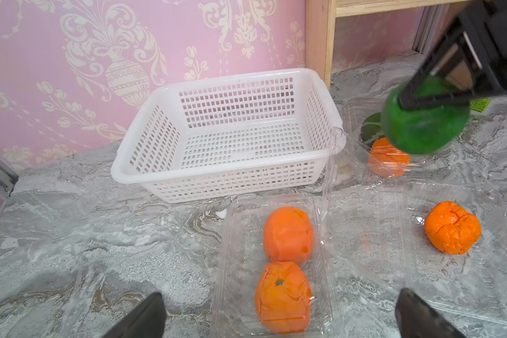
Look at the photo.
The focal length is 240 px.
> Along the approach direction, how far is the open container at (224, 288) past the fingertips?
0.157 meters.
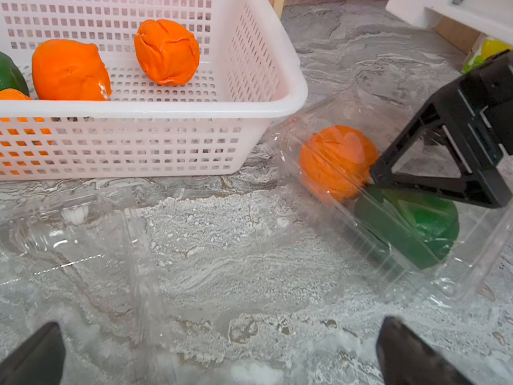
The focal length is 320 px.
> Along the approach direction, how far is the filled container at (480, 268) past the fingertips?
0.139 meters.
